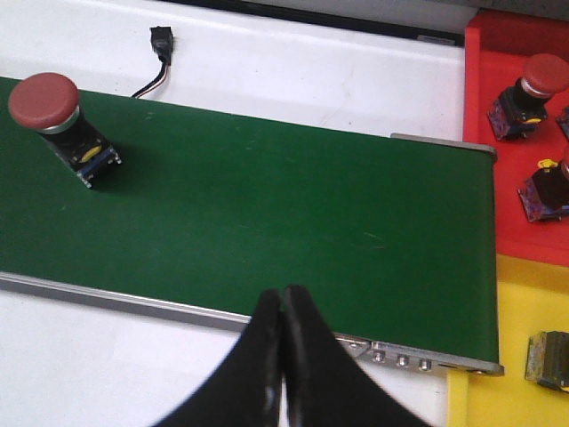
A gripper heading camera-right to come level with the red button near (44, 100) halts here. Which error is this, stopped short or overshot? overshot
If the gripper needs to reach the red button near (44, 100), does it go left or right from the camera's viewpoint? left
